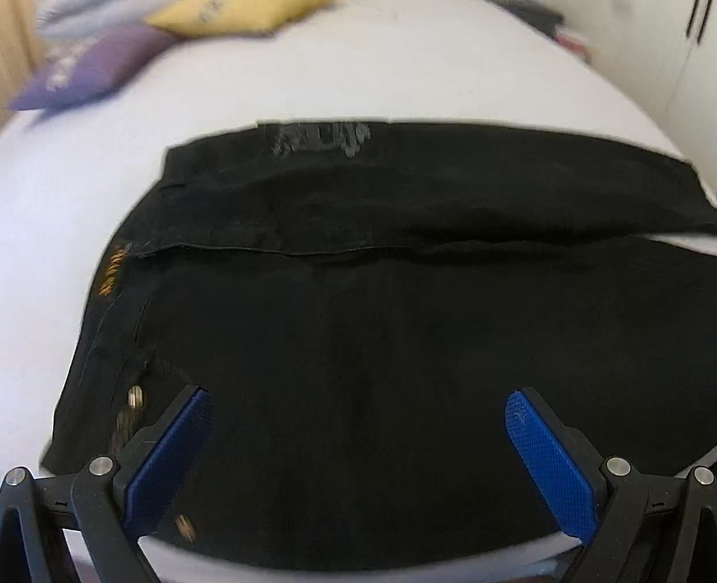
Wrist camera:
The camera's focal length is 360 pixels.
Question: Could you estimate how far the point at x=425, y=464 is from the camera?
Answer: 17.1 cm or so.

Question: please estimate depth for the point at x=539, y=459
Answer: 8.1 cm from the camera.

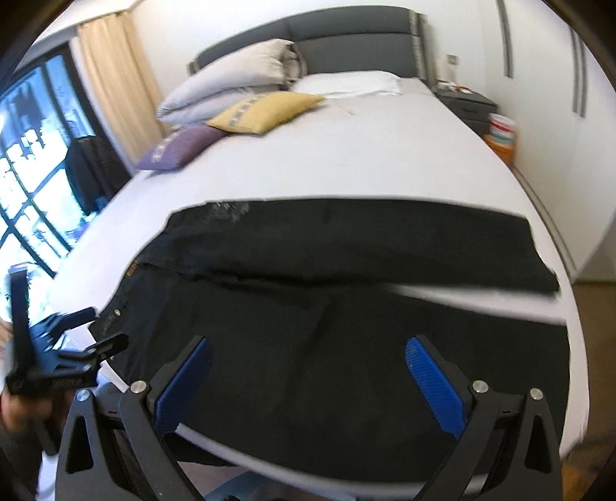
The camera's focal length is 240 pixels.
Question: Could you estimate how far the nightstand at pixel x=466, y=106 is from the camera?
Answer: 112.9 cm or so.

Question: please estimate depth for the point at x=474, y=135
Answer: 56.2 cm from the camera.

